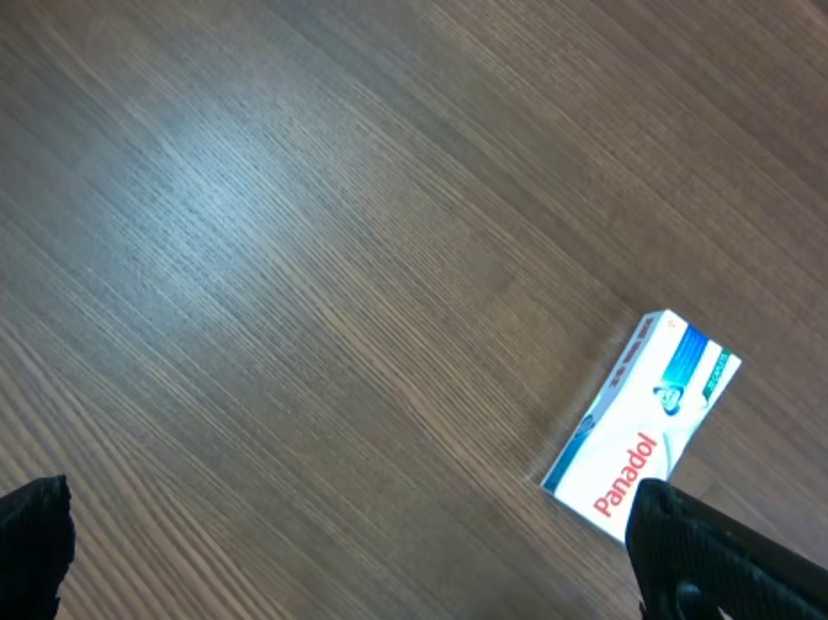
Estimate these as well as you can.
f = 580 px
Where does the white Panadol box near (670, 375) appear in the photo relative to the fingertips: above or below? above
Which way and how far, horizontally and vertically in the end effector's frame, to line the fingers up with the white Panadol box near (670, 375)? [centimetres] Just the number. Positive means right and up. [17.1, -9.8]
